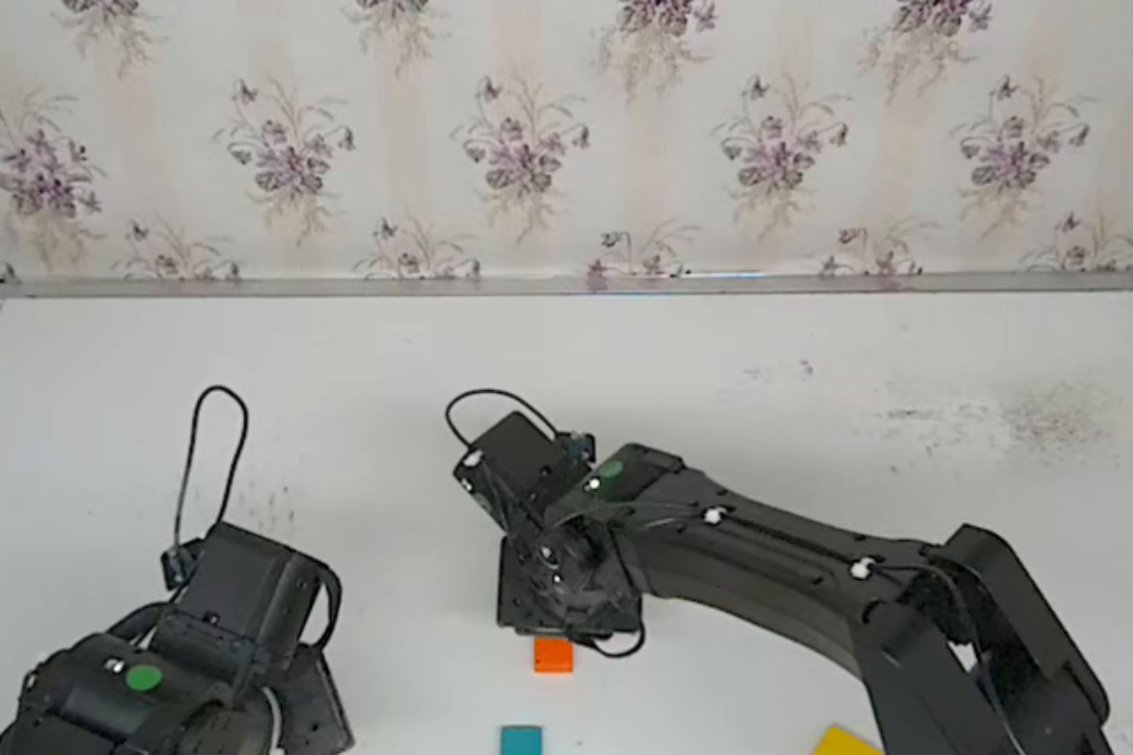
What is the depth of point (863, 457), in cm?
110.9
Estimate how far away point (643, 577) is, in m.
0.720
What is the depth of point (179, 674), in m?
0.577
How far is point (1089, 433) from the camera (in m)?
1.125
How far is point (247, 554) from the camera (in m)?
0.636
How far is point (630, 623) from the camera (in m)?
0.900
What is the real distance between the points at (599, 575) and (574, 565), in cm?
2.1
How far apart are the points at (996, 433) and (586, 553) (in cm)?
53.9
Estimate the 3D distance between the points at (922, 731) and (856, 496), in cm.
55.8
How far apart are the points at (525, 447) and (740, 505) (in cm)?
17.5
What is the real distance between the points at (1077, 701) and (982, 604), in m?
0.060
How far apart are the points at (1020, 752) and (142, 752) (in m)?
0.384
